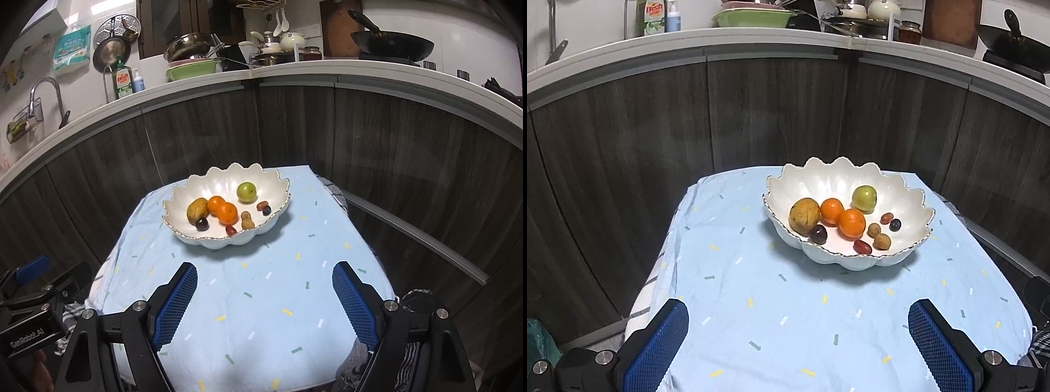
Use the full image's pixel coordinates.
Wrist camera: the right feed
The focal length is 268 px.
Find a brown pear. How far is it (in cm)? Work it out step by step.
Pixel: (804, 216)
Edge pixels: (792, 207), (816, 224)
Span in pixels = √((816 - 792)² + (224 - 207)²) = 29 px
True span ≈ 5.0 cm
Depth = focal length · true span / span in pixels = 268 · 5.0 / 29 = 46.2 cm
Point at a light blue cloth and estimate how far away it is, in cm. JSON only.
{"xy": [802, 343], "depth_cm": 29.0}
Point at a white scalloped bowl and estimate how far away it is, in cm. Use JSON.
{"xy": [915, 207], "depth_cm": 44.8}
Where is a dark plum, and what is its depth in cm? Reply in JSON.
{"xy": [818, 234], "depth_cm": 41.0}
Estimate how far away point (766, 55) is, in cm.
55.4
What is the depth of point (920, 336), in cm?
9.7
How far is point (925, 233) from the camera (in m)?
0.366
